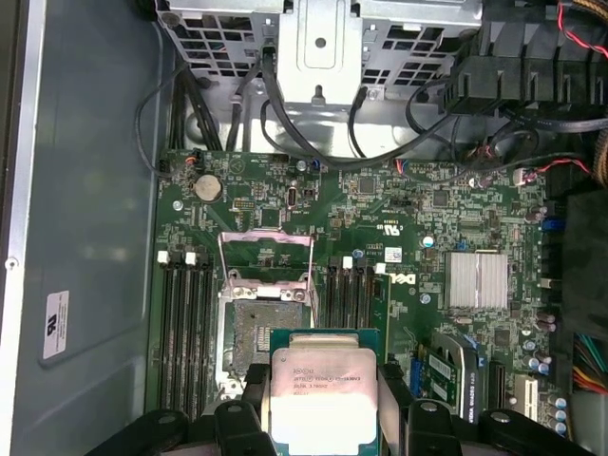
Query: Seen from the camera, which is farther off, the cpu cover near <266, 236> or the point at <231, 410>?
[1] the point at <231, 410> [2] the cpu cover near <266, 236>
Result: 2
Query: Please give distance of the point at <231, 410> from the cpu cover near <266, 236>.
[1] 3.6 inches [2] 1.8 inches [3] 7.2 inches [4] 14.6 inches
Result: 3
Query: Could you tell me how far apart the point at <393, 51> and the point at <502, 155> really are?
[1] 5.0 inches [2] 7.4 inches
Result: 1
Query: What is the true 3D distance from the point at <420, 249> to the point at <204, 436>?
[1] 9.0 inches [2] 4.4 inches [3] 2.2 inches [4] 18.1 inches
Result: 1
Query: Please identify which of the point at <109, 83> and the point at <393, 51> is nearest the camera.
[1] the point at <393, 51> [2] the point at <109, 83>
Result: 2
Query: Could you tell me how far apart the point at <109, 83> and the point at <140, 202> really are?
[1] 2.1 inches [2] 3.4 inches
Result: 2
